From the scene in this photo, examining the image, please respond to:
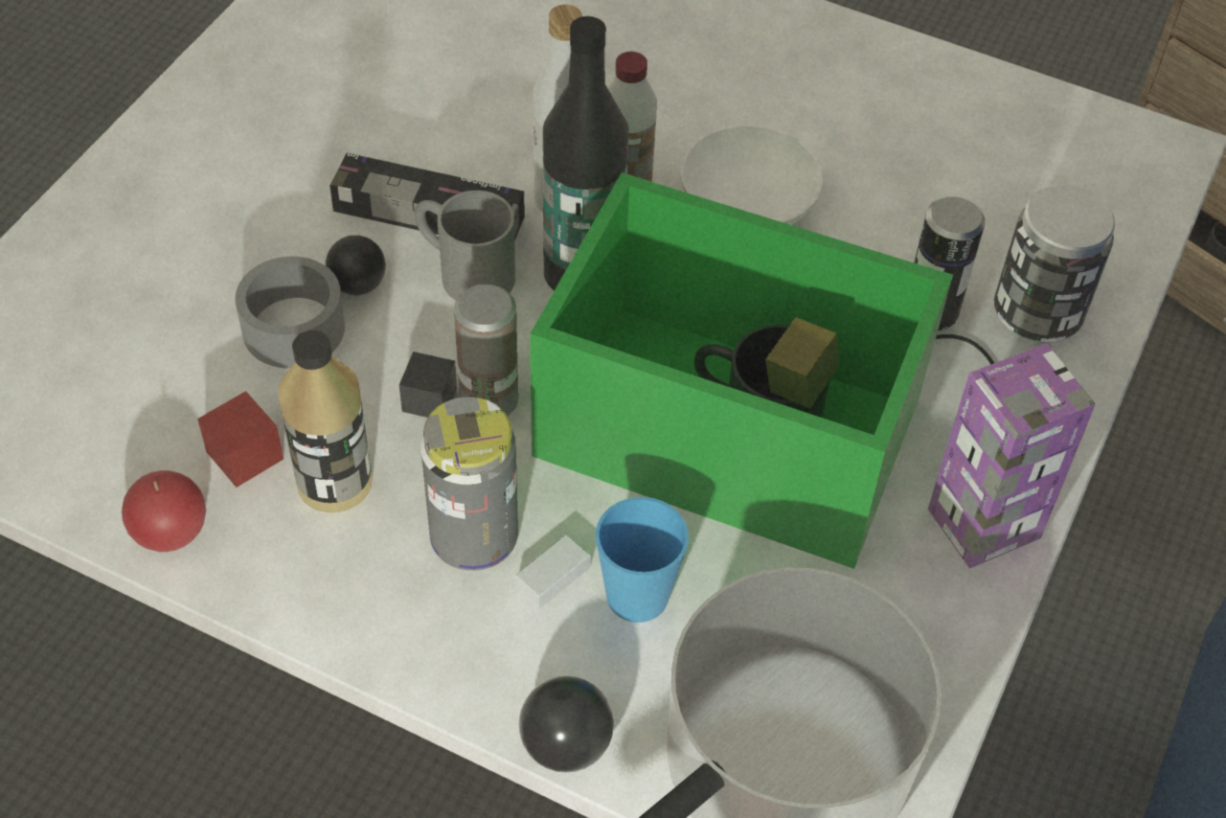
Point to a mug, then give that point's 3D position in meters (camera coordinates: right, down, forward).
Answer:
(472, 226), at (-0.134, -0.174, 1.669)

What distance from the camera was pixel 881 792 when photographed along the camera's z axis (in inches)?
48.99

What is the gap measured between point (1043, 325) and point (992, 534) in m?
0.258

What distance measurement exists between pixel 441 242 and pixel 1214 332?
1613 millimetres

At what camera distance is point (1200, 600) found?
248.1cm

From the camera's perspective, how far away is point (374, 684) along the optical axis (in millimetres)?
1414

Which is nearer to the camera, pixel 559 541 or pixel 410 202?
pixel 559 541

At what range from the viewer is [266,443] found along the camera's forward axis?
151.3cm

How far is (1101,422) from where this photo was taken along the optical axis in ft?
5.237

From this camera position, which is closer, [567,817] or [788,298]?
[788,298]

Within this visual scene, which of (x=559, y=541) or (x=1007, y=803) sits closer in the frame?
(x=559, y=541)

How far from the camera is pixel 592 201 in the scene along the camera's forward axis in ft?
5.122

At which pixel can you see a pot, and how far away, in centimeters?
(798, 702), 141.0 centimeters

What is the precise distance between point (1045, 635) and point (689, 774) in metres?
1.258

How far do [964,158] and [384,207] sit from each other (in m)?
0.593

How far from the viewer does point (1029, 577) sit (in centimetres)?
149.3

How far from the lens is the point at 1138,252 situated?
1.726 metres

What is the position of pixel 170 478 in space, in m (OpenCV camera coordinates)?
(-0.368, 0.058, 1.456)

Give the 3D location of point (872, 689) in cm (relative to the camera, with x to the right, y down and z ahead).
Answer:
(21.0, 22.7, 141.9)
